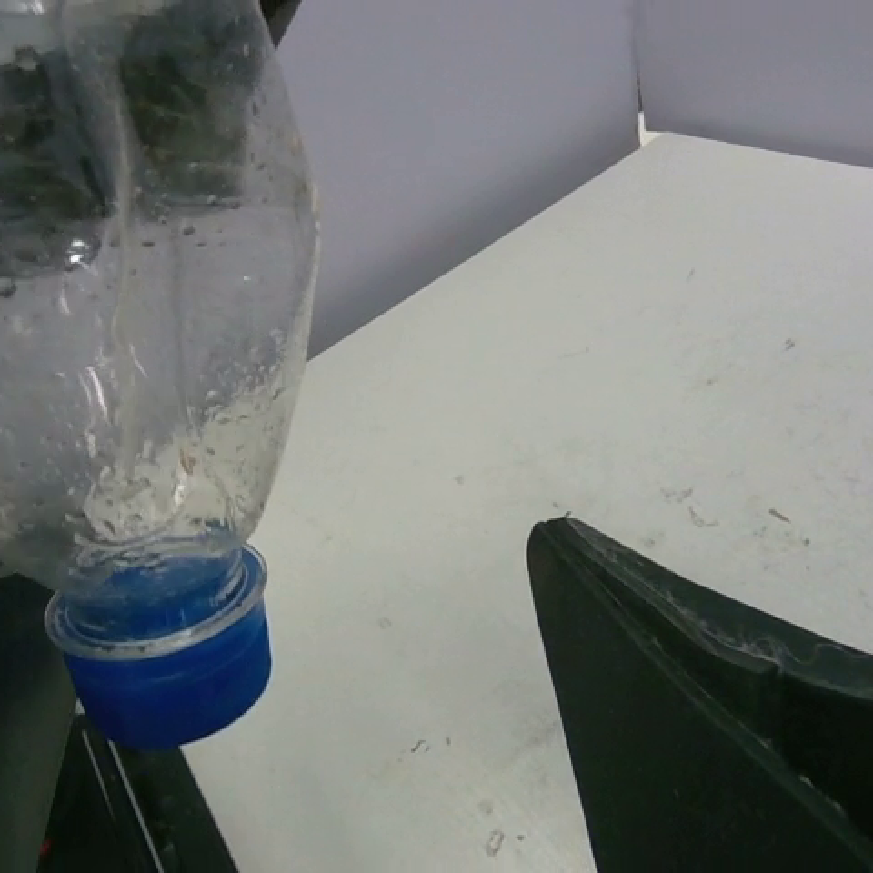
Query: If every pixel's y were replaced by height minus y, which side would the blue cap at (159, 701) land on, right or left?
Result: Left.
Query: Plotting raw top-origin pixel (x, y) centers on a standard y-up chart, which point sits nearer the chart's bottom, the blue cap at (159, 701) or the bottle at (62, 200)?
Result: The bottle.
Query: Which vertical rule-of-thirds line is the bottle at (62, 200) nearer to: left or right?
Result: Left.
